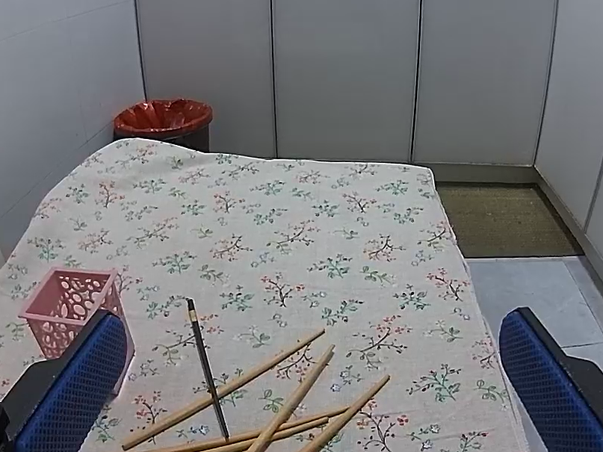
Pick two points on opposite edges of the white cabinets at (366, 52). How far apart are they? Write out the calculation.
Real size ≈ 38.8 cm
Opposite edges: (274, 51), (417, 54)
Apparent size = √((417 − 274)² + (54 − 51)²) = 143 px
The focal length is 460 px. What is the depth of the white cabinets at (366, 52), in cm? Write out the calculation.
Depth = focal length × real size / apparent size = 460 × 38.8 / 143 = 124.8 cm
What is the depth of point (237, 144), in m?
1.35
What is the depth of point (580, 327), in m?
0.83
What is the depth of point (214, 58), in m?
1.23
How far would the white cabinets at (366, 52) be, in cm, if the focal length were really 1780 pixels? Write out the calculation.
Depth = focal length × real size / apparent size = 1780 × 38.8 / 143 = 483.0 cm
